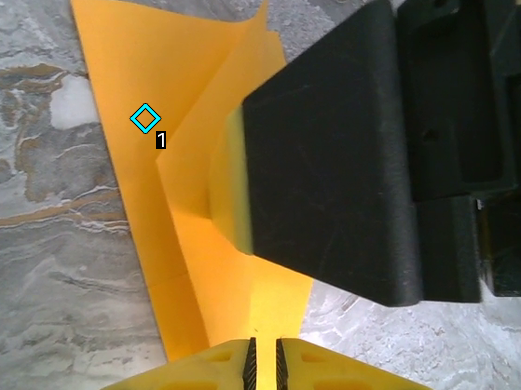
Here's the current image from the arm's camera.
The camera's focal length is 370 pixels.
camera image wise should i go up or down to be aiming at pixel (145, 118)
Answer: up
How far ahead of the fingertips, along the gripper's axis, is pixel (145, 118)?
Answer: 62 millimeters
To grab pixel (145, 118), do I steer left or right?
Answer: left
